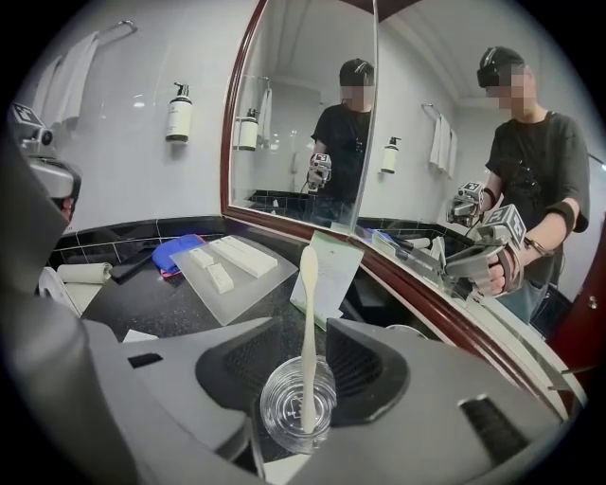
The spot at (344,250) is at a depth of 8.1 inches.
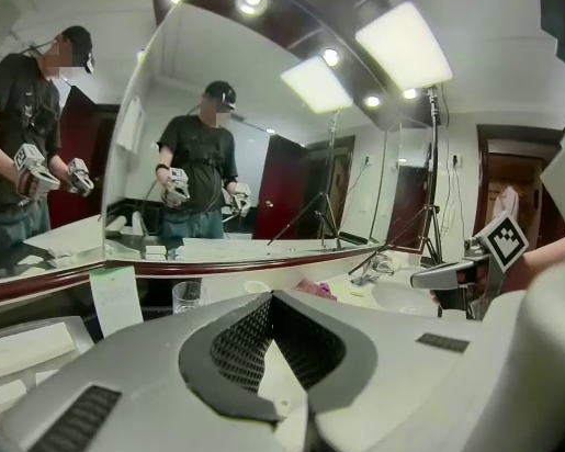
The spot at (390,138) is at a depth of 52.5 inches.
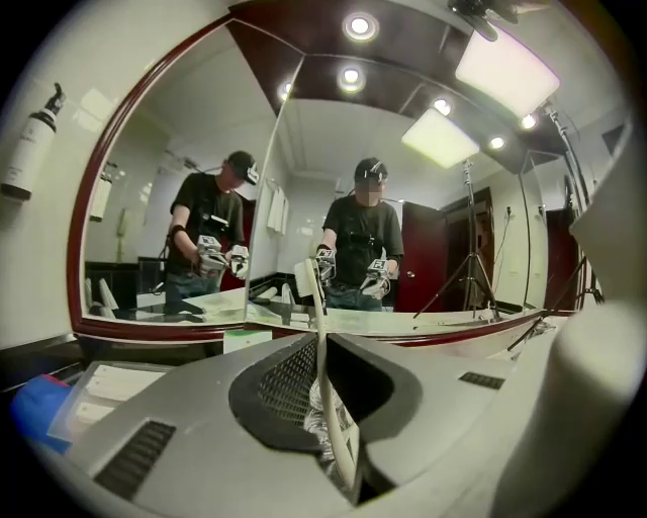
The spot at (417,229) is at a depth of 64.6 inches.
